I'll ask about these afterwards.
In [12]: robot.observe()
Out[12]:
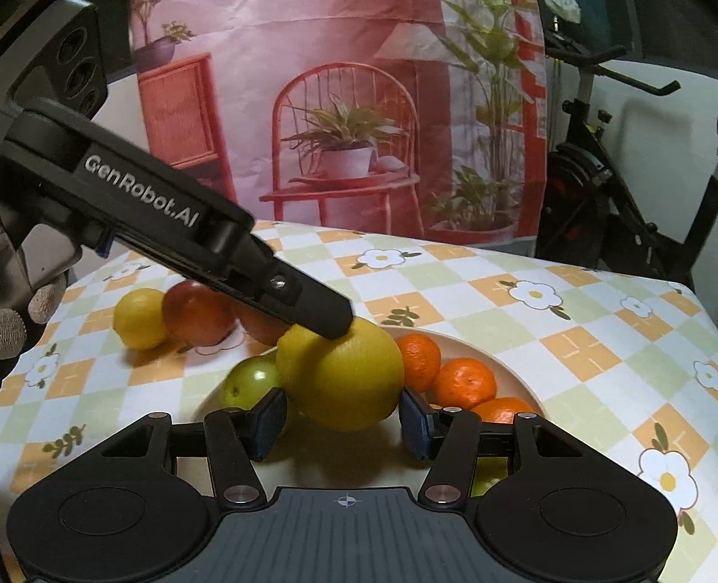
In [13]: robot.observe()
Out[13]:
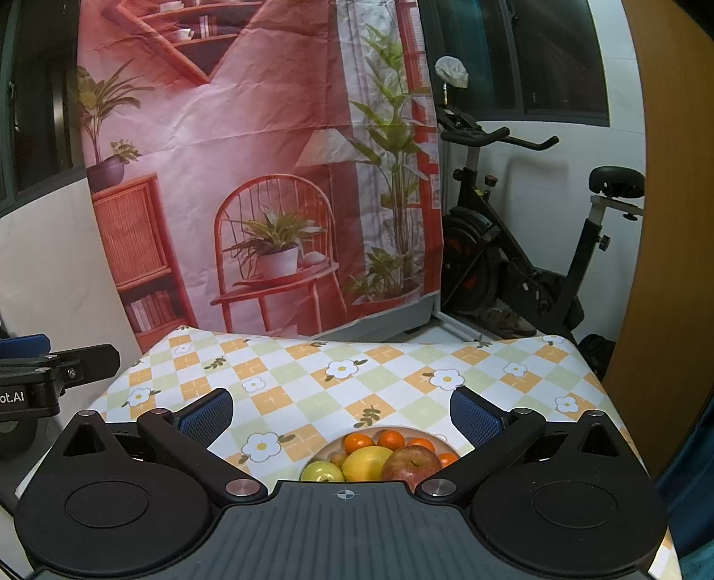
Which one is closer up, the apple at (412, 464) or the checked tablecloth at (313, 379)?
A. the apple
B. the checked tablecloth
A.
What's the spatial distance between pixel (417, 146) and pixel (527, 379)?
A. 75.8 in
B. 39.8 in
B.
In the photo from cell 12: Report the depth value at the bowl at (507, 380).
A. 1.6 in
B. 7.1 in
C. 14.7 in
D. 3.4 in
B.
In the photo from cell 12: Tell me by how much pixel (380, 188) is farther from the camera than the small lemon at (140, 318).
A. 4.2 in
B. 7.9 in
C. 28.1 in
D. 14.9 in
C.
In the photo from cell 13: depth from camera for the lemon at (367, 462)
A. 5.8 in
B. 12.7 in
B.
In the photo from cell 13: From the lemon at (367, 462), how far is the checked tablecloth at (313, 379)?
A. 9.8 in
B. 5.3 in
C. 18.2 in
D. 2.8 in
A.
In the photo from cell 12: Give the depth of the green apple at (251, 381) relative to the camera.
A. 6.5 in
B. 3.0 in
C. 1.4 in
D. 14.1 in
A.
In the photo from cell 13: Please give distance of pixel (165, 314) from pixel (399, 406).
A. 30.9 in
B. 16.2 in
A.
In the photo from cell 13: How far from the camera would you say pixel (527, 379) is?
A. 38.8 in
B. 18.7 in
B.
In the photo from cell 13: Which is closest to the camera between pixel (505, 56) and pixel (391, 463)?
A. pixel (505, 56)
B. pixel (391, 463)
B.
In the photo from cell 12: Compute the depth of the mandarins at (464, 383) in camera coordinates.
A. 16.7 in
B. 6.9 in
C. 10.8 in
B.
